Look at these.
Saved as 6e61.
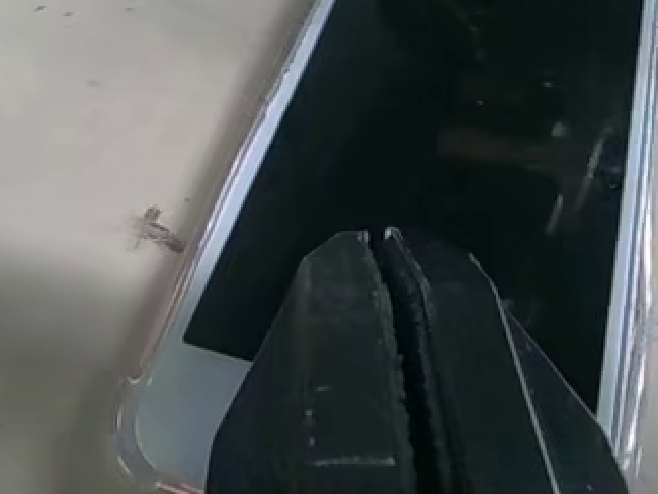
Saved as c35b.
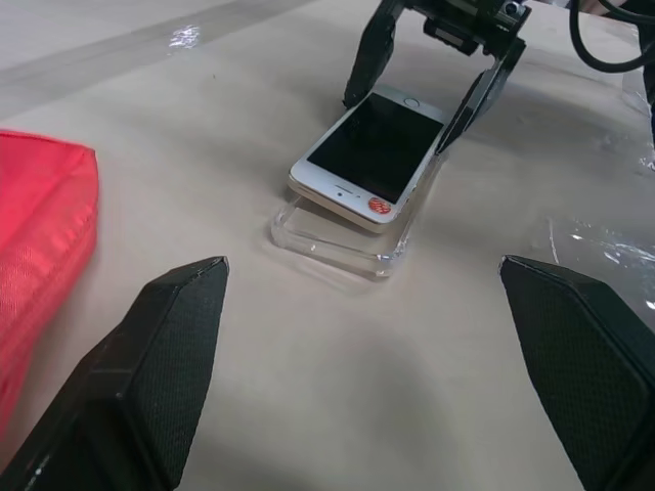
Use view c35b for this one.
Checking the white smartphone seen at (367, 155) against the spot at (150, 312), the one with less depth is the spot at (150, 312).
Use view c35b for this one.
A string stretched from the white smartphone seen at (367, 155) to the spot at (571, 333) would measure six inches.
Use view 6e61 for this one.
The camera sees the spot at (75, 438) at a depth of four inches.
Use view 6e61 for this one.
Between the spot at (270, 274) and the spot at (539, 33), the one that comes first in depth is the spot at (270, 274).
